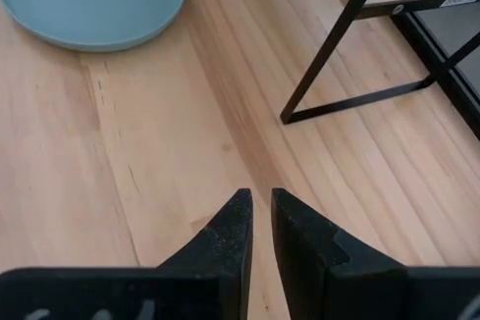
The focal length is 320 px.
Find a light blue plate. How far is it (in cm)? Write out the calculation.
Position in the image: (95, 9)
Edge pixels: (7, 9), (180, 9)
Apparent size = 180 - 7 = 173 px
Physical size ~ 16.4 cm
Depth = focal length * physical size / apparent size = 320 * 16.4 / 173 = 30.3 cm
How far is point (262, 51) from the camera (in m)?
0.350
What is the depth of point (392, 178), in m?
0.313
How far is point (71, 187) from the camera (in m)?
0.251
